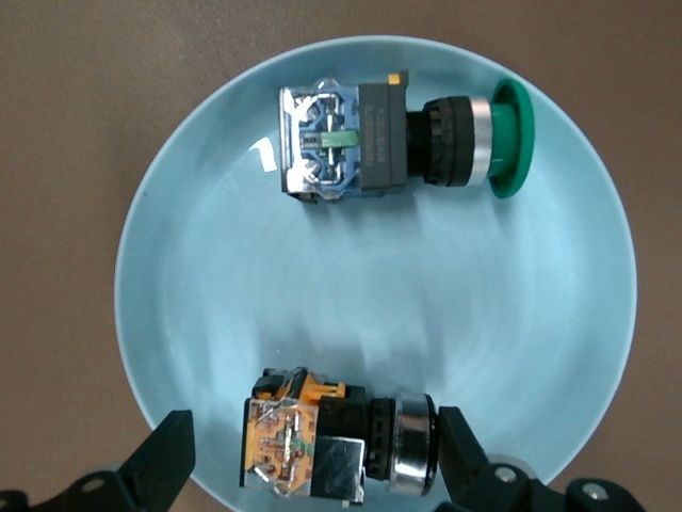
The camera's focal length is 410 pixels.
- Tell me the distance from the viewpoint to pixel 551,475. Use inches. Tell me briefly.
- From the viewpoint of this photo, pixel 551,475 is 6.1 in away.
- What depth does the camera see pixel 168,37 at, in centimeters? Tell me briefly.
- In camera coordinates, pixel 168,37 has a depth of 15.1 cm.
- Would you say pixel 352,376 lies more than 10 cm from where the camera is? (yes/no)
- yes
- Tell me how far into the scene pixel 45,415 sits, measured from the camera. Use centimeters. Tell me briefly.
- The distance from the camera to pixel 45,415 is 16.7 cm.
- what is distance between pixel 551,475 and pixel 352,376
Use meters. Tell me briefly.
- Pixel 551,475 and pixel 352,376 are 0.083 m apart.
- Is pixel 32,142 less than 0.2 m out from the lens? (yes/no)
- yes
